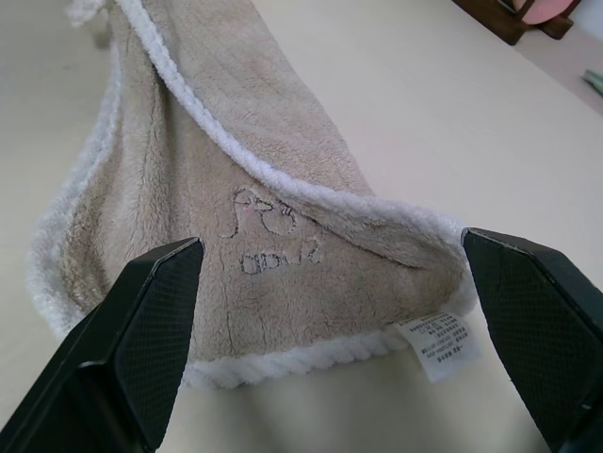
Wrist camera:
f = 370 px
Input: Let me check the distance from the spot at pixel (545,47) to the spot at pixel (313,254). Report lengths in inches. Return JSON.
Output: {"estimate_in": 17.1}
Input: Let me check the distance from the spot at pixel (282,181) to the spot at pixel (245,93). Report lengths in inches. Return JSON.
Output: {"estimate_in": 2.8}
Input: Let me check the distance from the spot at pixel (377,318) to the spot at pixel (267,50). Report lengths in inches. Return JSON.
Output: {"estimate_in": 7.4}
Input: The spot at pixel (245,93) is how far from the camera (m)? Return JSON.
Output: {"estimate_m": 0.206}
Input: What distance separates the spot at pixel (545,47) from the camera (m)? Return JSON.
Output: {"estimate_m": 0.416}
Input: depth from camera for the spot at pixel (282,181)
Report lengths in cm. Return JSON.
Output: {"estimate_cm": 16.4}
